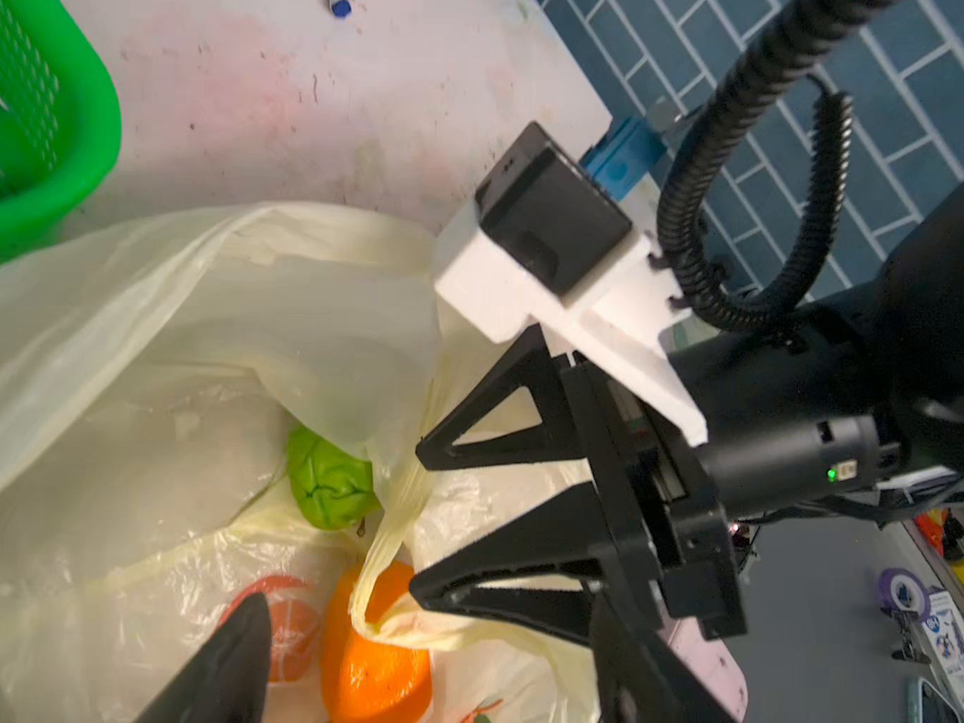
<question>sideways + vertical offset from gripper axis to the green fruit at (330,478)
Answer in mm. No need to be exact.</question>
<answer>Left by 52 millimeters / down by 96 millimeters.</answer>
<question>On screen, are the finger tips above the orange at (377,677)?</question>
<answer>Yes.</answer>
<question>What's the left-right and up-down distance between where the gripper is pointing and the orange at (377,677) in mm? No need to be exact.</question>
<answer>Left by 23 millimeters / down by 162 millimeters.</answer>
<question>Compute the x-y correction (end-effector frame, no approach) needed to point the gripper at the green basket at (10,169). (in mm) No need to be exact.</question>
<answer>Left by 241 millimeters / up by 47 millimeters.</answer>
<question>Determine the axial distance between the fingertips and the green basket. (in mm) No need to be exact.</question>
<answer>232 millimeters.</answer>
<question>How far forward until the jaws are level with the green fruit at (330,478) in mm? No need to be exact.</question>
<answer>143 millimeters.</answer>
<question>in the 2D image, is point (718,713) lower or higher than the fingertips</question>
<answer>Lower.</answer>
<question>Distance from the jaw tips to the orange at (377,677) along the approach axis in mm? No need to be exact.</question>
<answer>82 millimeters.</answer>
